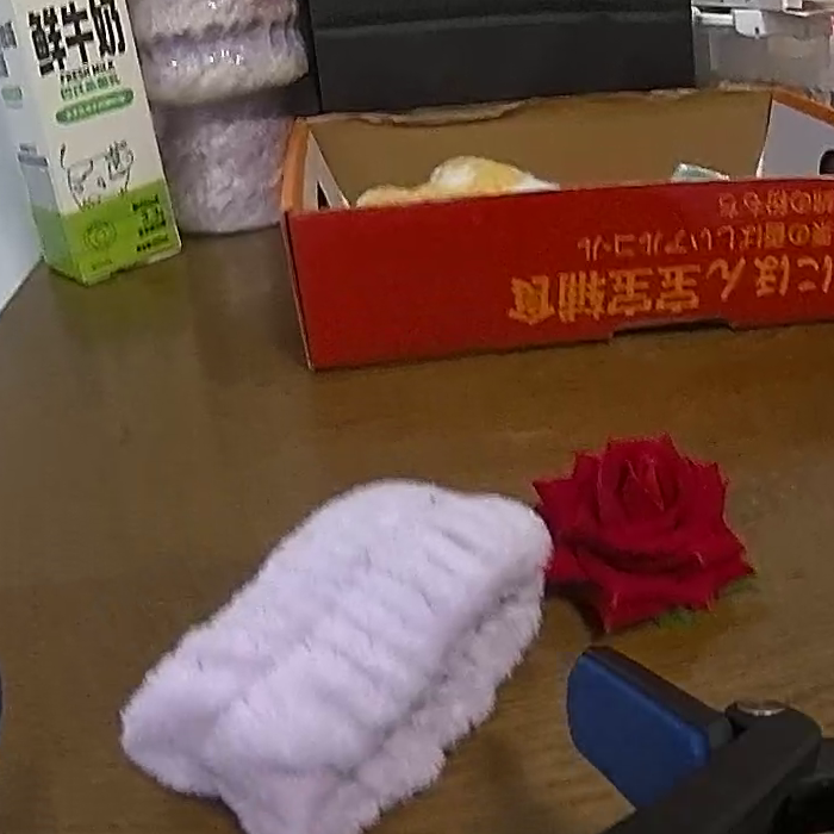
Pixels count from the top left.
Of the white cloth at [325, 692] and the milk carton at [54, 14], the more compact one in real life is the white cloth.
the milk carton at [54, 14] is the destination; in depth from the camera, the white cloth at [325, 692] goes farther
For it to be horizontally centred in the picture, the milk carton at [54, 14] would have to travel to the right.
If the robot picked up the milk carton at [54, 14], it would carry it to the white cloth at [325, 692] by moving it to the right in the frame.
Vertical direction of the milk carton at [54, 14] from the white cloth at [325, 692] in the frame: up
